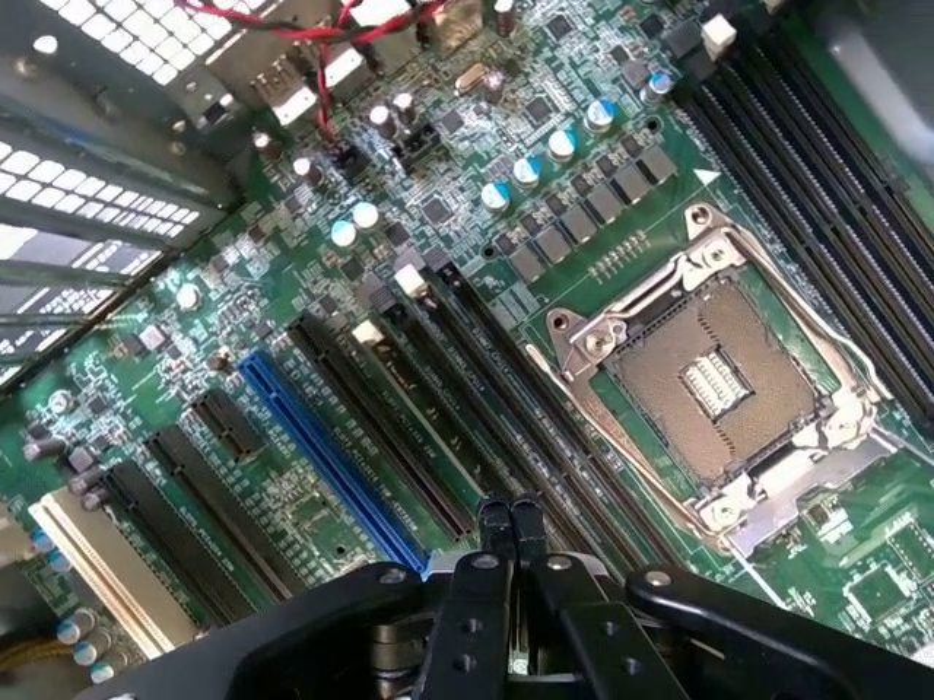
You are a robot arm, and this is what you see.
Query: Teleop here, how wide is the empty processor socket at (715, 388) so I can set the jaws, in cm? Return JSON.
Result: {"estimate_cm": 5}
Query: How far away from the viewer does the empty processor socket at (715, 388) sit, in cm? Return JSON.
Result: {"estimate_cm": 19}
